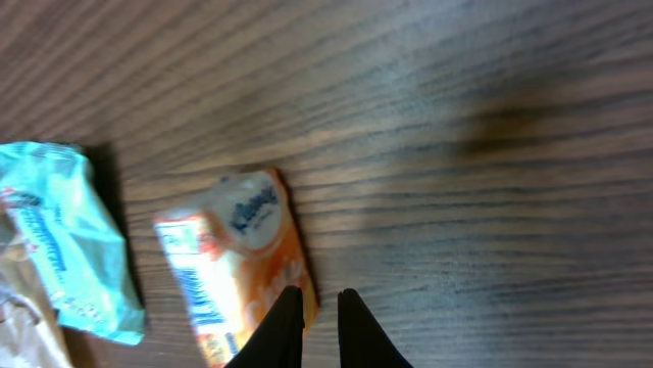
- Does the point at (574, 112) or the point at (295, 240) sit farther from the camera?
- the point at (295, 240)
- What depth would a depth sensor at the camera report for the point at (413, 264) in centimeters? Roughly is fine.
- 14cm
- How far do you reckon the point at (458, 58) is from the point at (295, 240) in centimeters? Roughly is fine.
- 10cm
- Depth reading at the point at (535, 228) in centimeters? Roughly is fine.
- 12cm
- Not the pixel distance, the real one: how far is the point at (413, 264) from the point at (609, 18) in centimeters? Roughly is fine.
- 10cm
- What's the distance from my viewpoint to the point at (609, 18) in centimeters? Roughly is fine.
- 9cm
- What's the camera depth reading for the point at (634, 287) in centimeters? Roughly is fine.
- 11cm
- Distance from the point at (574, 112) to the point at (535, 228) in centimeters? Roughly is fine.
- 4cm
